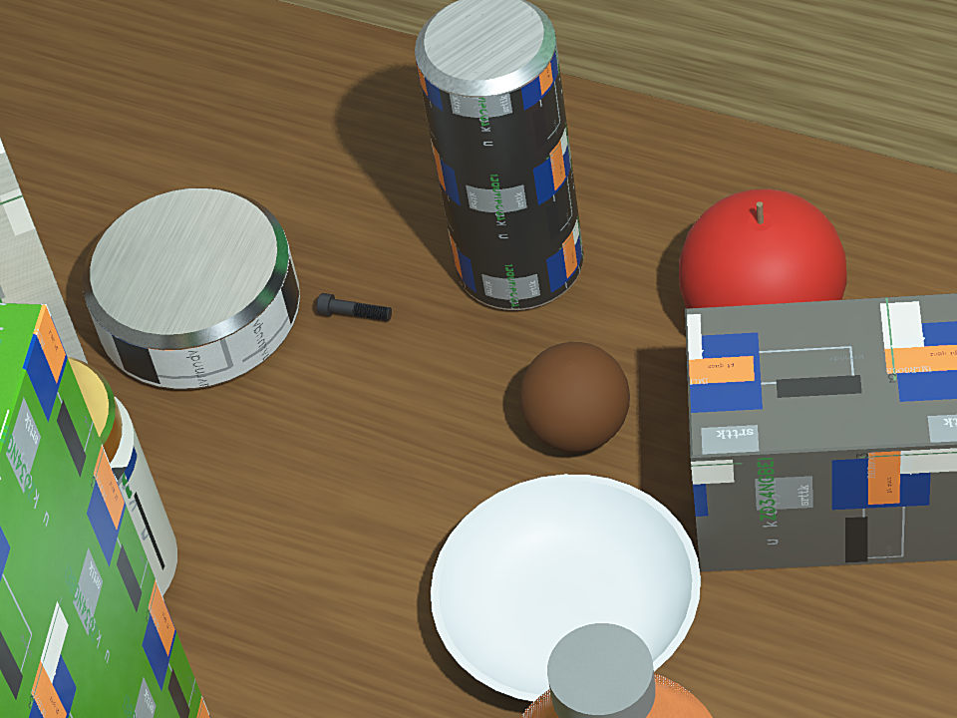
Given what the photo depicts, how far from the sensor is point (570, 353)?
965 mm

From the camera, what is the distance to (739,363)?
0.912 meters

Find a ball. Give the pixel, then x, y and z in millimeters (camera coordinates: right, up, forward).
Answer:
(574, 397), at (36, -14, 957)

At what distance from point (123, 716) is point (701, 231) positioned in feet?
1.106

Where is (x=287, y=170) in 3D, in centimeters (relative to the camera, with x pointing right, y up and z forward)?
(-8.3, 8.2, 109.8)

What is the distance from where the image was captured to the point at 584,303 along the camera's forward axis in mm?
1033

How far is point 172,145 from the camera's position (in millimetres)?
1115

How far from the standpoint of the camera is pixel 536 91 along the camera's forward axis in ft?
3.084

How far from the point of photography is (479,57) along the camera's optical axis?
93.8 centimetres

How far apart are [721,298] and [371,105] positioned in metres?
0.221

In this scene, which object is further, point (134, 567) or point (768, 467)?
point (768, 467)

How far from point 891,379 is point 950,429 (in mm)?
30

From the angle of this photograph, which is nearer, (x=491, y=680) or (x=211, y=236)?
(x=491, y=680)

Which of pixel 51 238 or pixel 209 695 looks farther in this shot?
pixel 51 238

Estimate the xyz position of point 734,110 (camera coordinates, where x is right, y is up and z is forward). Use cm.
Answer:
(21.7, 21.1, 215.6)

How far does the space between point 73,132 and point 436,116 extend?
0.782ft

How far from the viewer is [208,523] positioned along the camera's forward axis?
38.90 inches

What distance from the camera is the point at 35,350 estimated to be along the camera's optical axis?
663 millimetres

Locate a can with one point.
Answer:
(191, 288)
